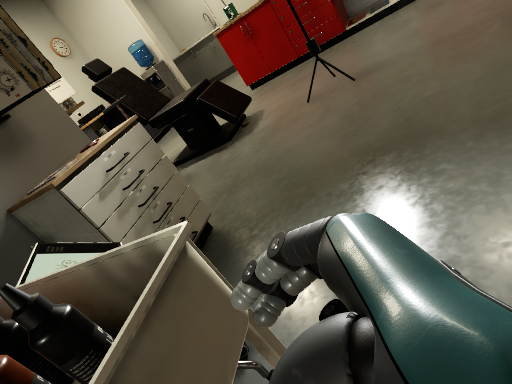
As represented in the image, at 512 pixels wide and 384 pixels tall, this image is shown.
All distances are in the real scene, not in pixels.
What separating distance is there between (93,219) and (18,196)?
0.462 metres

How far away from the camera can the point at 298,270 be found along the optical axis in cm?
19.1

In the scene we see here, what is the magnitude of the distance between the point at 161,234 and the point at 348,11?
15.649ft

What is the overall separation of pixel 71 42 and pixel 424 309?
672.0 centimetres

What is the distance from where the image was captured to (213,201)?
2384 mm

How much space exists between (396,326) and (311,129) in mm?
2408

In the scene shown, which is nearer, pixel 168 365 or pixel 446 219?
pixel 168 365

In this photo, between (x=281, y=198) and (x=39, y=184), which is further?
(x=281, y=198)

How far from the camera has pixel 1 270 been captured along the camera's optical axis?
143.0cm

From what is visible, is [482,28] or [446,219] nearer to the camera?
[446,219]

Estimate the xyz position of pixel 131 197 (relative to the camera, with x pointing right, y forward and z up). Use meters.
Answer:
(-0.568, 1.576, -0.025)

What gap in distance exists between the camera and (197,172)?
3.135 m

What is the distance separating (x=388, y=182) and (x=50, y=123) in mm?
1686

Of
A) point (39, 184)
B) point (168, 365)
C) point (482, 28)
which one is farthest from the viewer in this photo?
point (482, 28)

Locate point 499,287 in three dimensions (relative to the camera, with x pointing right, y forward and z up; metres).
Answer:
(0.618, 0.877, -0.242)

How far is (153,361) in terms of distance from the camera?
0.193 meters

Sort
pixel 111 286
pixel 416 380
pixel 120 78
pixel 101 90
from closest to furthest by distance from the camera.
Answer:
1. pixel 416 380
2. pixel 111 286
3. pixel 101 90
4. pixel 120 78

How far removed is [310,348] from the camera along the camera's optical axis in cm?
9.5

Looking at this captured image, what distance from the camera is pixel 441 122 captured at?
159.5 centimetres

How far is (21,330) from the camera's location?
233 mm

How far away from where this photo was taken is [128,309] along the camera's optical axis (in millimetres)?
338

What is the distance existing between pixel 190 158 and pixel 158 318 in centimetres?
347.1

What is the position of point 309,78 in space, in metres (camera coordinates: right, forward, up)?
(0.546, 3.527, 1.159)
